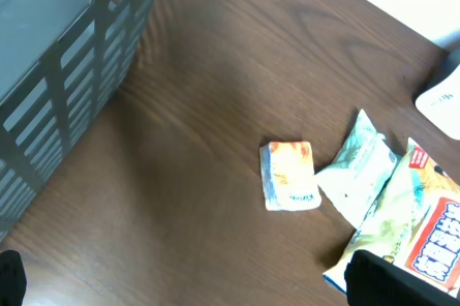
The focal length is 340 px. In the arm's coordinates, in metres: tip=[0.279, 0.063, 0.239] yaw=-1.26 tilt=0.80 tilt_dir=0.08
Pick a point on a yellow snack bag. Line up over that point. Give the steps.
Yellow snack bag: pixel (426, 223)
Where the gripper would land: (119, 263)
Gap right in the picture ≈ 0.315 m
Gap up in the picture ≈ 0.044 m
Picture right, in the arm's axes = (cos(yaw), sin(yaw)) = (cos(-1.26), sin(-1.26)) = (0.306, -0.952)
Picture up, in the arm's axes = (-sin(yaw), cos(yaw)) = (0.952, 0.306)
Move = gap right × picture right + gap up × picture up = 0.315 × (0.306, -0.952) + 0.044 × (0.952, 0.306) = (0.138, -0.286) m
Target = tip + move = (0.279, 0.063) + (0.138, -0.286) = (0.417, -0.223) m
Length of the move = √(0.138² + (-0.286)²) = 0.318 m
Lined up before the move (within 0.02 m)? 0.318 ≥ 0.02, so no
